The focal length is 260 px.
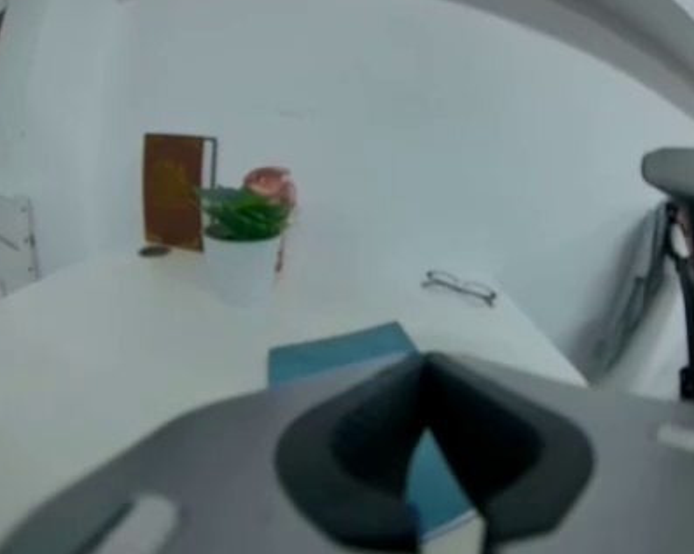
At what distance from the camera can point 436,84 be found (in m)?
0.382

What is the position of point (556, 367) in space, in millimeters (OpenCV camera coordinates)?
(263, 135, 275)

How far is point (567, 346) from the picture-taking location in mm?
578

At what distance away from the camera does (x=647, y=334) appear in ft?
1.719

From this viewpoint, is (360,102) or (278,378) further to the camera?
(360,102)

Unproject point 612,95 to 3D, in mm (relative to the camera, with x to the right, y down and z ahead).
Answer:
(585, -401, 303)

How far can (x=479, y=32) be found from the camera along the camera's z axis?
1.054 feet

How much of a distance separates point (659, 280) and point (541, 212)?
1.494ft

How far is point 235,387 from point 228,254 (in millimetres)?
158

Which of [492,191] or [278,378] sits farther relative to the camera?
[492,191]

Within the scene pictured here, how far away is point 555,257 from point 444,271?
281 millimetres

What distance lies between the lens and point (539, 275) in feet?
1.647

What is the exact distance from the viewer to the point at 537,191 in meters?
0.430

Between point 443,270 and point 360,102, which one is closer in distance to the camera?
point 360,102

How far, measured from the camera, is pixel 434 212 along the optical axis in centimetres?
48.0

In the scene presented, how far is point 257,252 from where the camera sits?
34.9 cm

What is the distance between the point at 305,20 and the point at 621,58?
739mm

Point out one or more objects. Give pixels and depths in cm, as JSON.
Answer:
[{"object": "notebook", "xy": [336, 353], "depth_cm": 30.7}]
